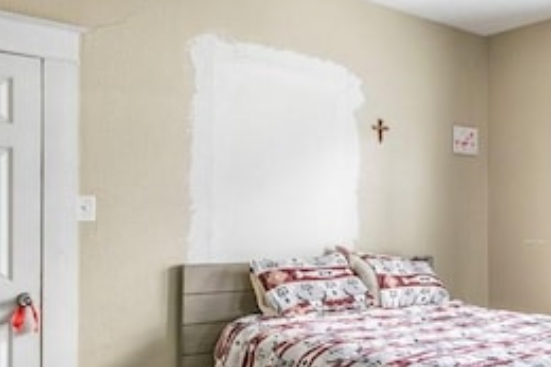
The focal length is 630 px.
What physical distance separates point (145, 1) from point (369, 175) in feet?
5.58

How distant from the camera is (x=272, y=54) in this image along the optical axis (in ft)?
12.6

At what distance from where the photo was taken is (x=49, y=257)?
10.6 feet

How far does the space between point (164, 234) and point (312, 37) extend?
151cm

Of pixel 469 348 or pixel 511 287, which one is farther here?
pixel 511 287

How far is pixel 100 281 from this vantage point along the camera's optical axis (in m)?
3.36

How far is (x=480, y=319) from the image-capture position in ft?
10.3

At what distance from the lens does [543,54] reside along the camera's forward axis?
4296 millimetres

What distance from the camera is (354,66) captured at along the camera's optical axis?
416cm

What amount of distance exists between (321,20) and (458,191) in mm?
1635

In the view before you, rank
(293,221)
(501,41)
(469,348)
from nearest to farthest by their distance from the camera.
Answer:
(469,348), (293,221), (501,41)

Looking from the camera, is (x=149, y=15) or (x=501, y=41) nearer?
(x=149, y=15)

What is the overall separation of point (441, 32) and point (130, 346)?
9.82ft

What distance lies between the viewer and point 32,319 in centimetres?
316

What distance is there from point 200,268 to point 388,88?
1788 mm

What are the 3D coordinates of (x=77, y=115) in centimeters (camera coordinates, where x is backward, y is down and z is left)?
(-332, -32, 90)

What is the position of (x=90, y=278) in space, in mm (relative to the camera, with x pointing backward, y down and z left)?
(-3338, 469, 859)

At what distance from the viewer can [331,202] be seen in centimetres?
403

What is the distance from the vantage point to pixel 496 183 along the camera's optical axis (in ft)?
15.3

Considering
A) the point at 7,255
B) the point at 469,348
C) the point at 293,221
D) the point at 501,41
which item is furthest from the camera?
the point at 501,41

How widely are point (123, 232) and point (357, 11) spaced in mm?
2041

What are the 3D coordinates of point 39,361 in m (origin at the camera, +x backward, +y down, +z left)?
(-3.20, 0.82, 1.04)

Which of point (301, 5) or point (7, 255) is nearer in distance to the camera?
point (7, 255)
